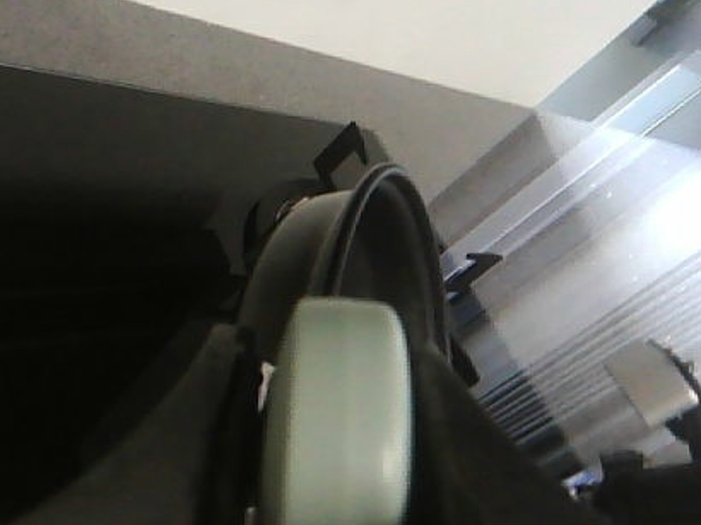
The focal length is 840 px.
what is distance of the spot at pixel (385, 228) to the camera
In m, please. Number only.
0.256

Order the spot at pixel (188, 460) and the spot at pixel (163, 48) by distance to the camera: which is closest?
spot at pixel (188, 460)

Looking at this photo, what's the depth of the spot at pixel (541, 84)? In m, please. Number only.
1.108

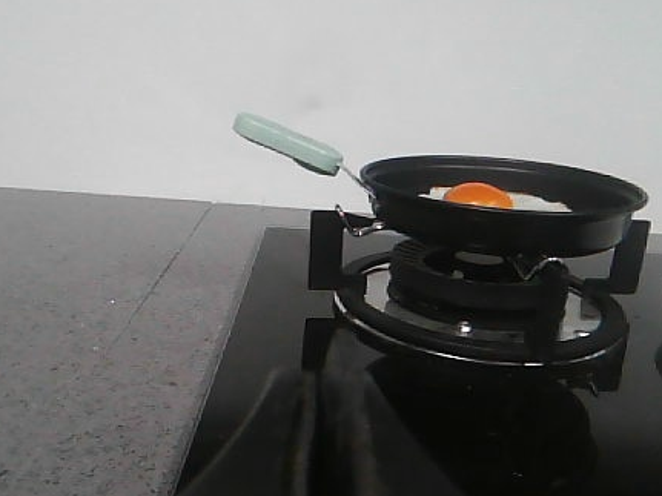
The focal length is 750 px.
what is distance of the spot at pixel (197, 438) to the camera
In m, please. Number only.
0.316

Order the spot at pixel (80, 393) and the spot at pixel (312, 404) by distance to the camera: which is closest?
spot at pixel (312, 404)

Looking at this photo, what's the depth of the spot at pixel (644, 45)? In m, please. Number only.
0.700

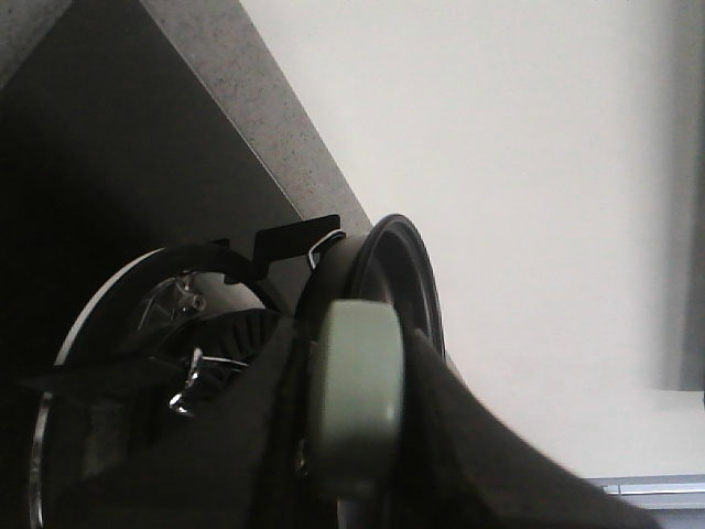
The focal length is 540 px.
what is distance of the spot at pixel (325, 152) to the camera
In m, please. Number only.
0.461

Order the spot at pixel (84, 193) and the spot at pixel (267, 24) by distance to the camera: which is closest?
spot at pixel (84, 193)

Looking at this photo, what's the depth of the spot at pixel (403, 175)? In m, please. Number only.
0.486

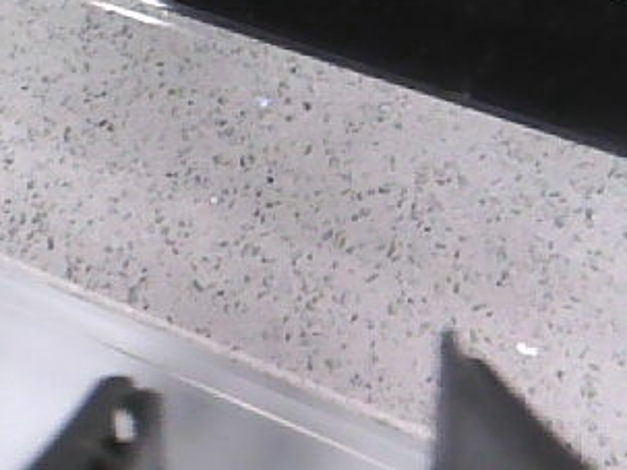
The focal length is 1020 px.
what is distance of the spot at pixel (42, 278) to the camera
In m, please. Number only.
0.272

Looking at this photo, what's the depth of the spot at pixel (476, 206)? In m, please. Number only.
0.264

